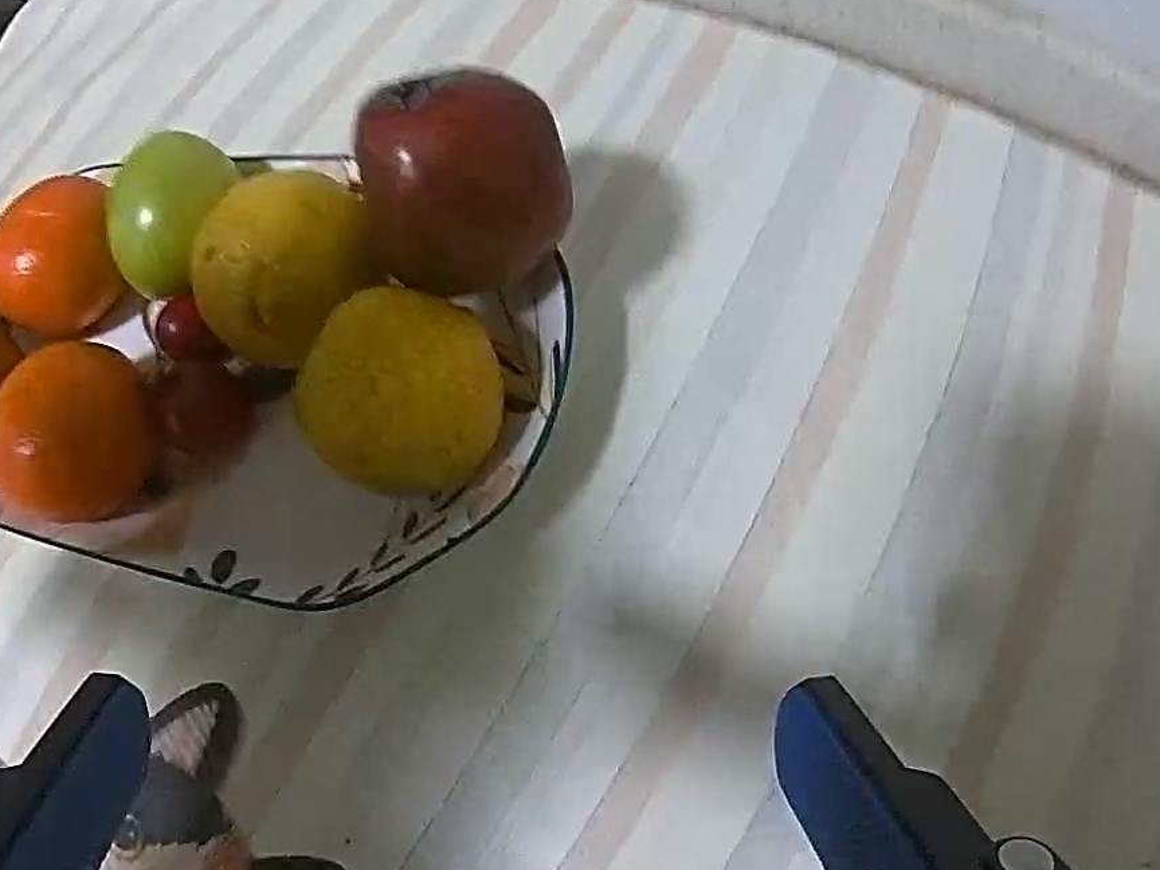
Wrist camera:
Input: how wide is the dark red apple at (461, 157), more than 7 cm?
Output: No
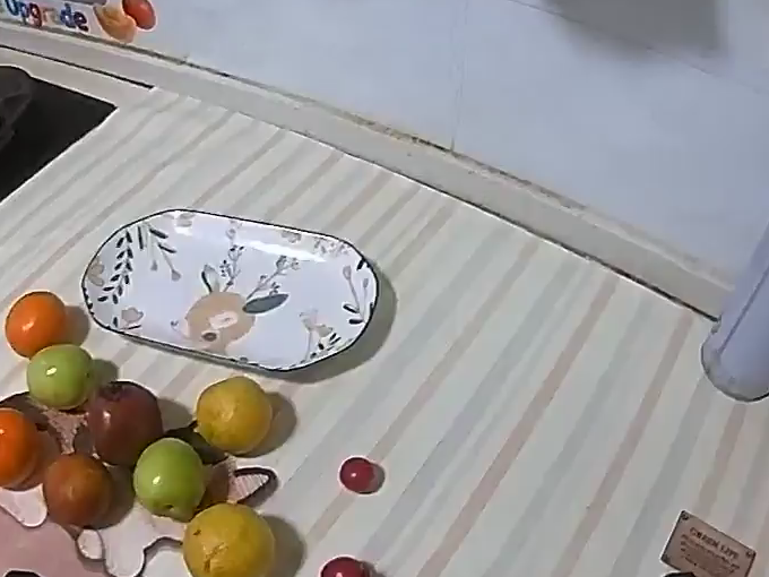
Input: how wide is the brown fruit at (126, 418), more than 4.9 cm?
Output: Yes
